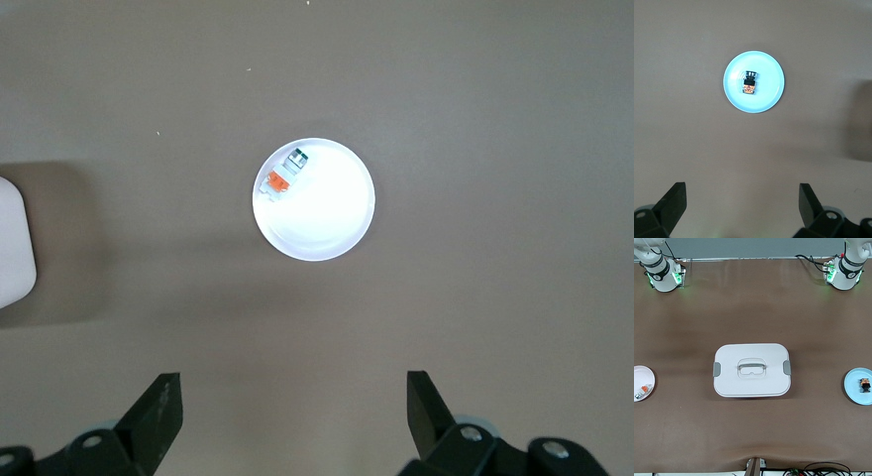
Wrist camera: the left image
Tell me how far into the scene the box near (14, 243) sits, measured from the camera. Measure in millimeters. Approximately 557 mm.
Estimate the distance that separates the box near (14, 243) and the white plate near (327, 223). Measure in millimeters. Somewhere around 461 mm.
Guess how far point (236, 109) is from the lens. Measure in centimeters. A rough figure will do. Roughly 58 cm.
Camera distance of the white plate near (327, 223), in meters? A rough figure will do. About 0.60 m.
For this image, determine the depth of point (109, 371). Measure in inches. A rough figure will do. Approximately 25 in.
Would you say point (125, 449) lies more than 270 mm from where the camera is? nope
